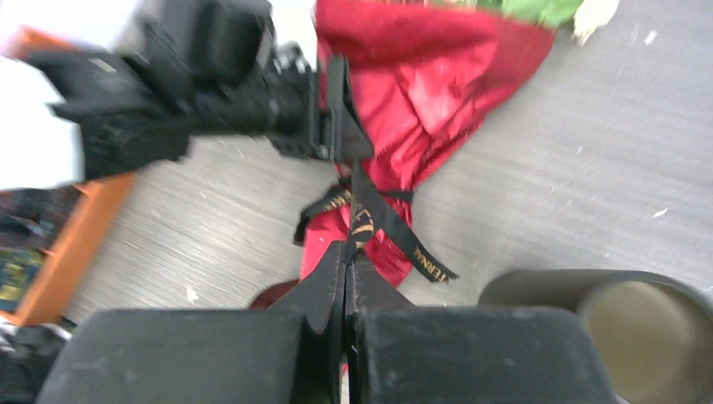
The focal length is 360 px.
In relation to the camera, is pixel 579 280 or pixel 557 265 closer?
pixel 579 280

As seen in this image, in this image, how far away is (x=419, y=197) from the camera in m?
0.425

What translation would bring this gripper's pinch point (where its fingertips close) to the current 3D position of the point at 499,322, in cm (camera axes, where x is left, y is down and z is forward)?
(-1.7, -0.7, -11.6)

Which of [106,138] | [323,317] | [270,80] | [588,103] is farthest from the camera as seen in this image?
[588,103]

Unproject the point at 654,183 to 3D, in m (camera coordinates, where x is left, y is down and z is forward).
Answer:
(-0.324, -0.024, 0.385)

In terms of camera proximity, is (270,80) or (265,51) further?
(270,80)

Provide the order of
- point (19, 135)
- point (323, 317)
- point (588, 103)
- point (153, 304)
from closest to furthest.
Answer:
point (323, 317) → point (19, 135) → point (588, 103) → point (153, 304)

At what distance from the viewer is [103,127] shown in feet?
0.702

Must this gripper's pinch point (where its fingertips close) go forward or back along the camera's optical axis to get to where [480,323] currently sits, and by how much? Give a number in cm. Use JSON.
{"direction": "back", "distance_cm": 11.6}

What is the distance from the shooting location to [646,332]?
0.585ft

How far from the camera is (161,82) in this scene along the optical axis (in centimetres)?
25.0

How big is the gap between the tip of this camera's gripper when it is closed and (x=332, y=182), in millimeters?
300

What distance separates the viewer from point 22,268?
43.1 cm

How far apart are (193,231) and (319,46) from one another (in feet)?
0.923

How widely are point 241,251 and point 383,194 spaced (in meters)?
0.192

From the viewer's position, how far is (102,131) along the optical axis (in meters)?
0.215

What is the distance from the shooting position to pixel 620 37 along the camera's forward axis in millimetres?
427

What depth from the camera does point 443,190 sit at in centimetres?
42.2

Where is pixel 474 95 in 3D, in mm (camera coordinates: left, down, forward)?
(-128, -116, 378)

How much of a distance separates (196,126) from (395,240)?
0.201 meters

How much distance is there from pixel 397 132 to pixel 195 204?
0.905ft

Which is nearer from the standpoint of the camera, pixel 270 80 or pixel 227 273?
pixel 270 80

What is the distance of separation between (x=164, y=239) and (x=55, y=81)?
294 mm

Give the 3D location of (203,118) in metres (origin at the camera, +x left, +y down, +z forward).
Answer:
(0.111, -0.066, 0.272)

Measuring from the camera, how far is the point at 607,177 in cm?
39.4

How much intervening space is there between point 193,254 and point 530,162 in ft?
1.380

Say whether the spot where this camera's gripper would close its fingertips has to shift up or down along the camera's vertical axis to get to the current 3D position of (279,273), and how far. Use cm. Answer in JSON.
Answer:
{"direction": "down", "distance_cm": 6.2}
